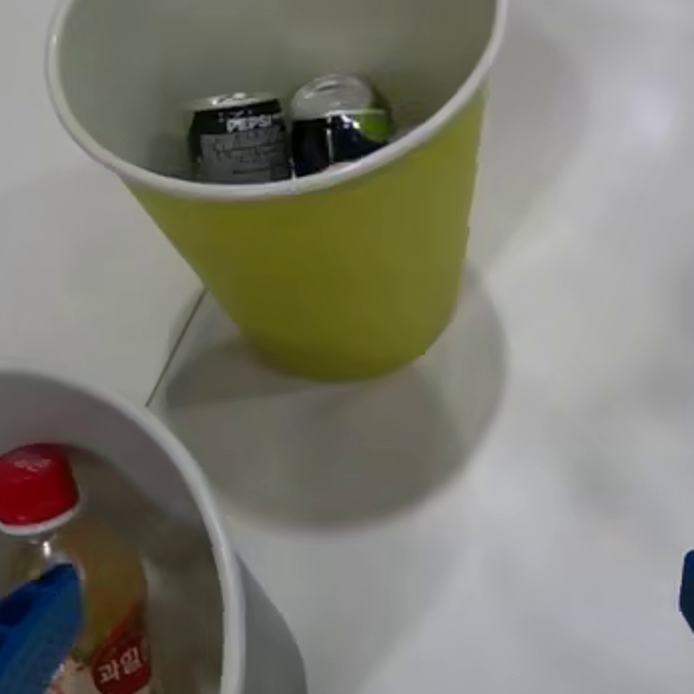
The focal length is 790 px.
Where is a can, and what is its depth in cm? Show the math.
Pixel: (237, 139)
Edge pixels: (187, 138), (287, 138)
Size in pixels = 287 - 187 = 100 px
Real size ~ 5.7 cm
Distance = focal length * real size / size in pixels = 790 * 5.7 / 100 = 45.0 cm
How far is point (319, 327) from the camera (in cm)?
43.1
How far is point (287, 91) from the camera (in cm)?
48.1
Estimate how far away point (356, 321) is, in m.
0.429
